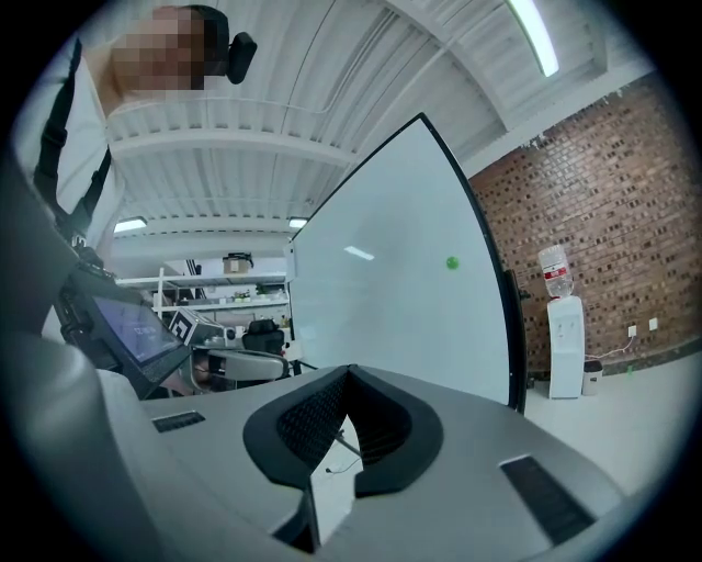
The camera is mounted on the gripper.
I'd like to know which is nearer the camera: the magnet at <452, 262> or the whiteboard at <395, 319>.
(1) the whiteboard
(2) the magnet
2

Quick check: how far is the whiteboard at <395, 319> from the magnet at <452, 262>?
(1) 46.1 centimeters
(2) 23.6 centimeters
2

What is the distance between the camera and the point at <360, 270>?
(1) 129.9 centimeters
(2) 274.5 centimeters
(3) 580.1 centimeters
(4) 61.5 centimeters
4

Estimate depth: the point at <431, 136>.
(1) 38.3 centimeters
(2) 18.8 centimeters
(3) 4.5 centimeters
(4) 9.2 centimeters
1

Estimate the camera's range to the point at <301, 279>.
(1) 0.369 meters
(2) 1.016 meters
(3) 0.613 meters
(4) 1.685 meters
2

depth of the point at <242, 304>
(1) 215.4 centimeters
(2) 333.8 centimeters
1

